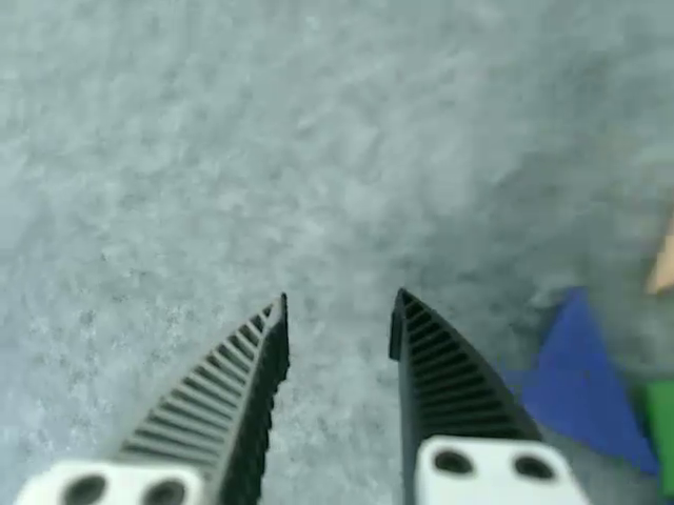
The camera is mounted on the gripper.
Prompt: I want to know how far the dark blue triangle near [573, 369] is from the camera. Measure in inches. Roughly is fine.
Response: 6 inches

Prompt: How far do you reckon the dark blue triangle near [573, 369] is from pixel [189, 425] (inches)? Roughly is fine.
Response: 5 inches

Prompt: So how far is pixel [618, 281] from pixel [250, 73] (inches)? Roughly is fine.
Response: 7 inches

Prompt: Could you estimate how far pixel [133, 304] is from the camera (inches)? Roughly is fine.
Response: 8 inches

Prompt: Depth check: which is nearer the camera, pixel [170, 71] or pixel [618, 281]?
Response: pixel [618, 281]

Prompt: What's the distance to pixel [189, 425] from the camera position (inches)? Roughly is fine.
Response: 3 inches

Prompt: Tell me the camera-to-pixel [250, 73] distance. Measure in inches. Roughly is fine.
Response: 8 inches

